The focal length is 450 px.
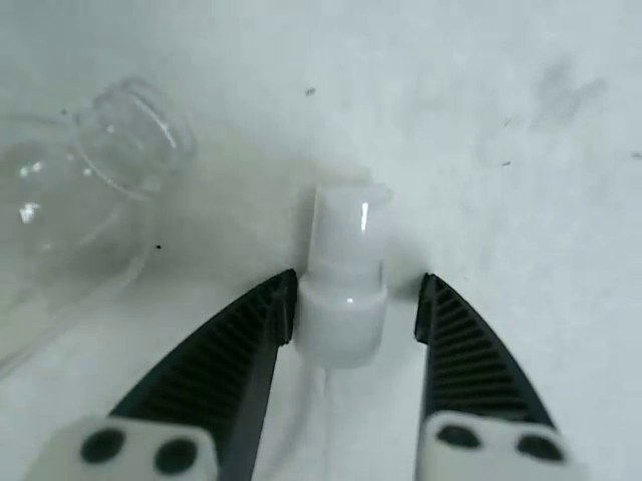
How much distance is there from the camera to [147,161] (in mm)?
132

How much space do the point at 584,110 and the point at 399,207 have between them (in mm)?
59

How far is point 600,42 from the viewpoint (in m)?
0.124

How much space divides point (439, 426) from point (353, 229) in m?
0.062

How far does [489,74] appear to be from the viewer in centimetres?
12.7

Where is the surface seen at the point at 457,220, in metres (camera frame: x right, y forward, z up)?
(0.040, 0.141, 0.006)

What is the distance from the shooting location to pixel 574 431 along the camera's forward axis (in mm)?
168

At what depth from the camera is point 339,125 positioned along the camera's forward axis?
0.131 meters

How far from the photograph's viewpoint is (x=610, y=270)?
14.9cm

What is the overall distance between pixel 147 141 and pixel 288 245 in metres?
0.051

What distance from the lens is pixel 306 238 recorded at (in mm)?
143

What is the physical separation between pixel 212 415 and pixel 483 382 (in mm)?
54

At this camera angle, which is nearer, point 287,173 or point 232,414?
point 232,414

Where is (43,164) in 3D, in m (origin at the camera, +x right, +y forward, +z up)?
(-0.082, 0.130, 0.022)

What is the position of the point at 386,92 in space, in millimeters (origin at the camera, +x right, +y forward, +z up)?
(16, 128, 42)

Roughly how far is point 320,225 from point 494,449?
75mm

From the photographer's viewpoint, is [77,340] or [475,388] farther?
[77,340]

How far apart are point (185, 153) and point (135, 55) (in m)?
0.028

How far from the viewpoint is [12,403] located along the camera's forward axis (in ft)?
0.511

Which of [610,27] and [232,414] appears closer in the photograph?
[232,414]

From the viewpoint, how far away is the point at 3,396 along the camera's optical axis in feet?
0.508
